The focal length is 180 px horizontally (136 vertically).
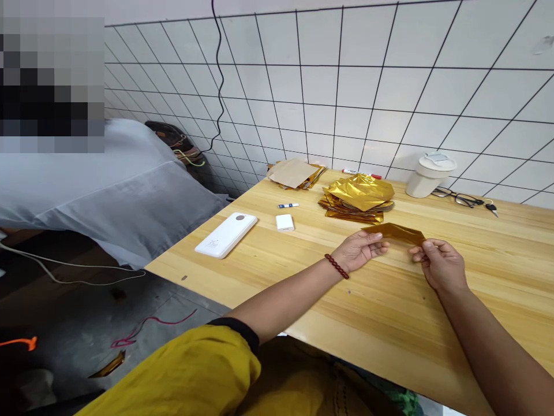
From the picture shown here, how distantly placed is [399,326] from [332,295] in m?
0.126

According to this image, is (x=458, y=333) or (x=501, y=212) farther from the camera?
(x=501, y=212)

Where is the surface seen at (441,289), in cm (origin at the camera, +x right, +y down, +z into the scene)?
(28.7, 19.3, 26.1)

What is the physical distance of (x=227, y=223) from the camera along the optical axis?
0.488m

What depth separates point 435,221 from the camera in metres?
0.401

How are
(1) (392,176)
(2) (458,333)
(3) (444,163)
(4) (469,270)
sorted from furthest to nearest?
(1) (392,176) > (3) (444,163) > (4) (469,270) > (2) (458,333)

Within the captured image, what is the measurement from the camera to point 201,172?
122.5cm

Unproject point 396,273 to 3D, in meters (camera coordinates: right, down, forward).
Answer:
(0.243, 0.179, 0.326)

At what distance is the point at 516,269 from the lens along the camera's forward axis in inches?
11.00

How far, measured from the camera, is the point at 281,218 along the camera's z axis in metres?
0.483

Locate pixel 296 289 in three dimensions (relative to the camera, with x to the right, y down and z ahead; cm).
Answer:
(3.4, 18.3, 30.8)

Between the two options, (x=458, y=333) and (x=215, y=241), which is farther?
(x=215, y=241)

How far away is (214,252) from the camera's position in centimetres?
43.4

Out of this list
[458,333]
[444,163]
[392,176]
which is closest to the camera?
[458,333]

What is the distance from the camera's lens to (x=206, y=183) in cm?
134.0

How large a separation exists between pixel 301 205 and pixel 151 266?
0.387 meters

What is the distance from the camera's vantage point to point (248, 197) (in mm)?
595

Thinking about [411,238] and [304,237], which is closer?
[411,238]

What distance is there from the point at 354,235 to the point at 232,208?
362 millimetres

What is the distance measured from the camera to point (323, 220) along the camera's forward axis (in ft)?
1.574

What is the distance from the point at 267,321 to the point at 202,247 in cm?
25.0

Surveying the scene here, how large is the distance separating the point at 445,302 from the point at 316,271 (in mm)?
236

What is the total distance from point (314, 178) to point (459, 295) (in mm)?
521
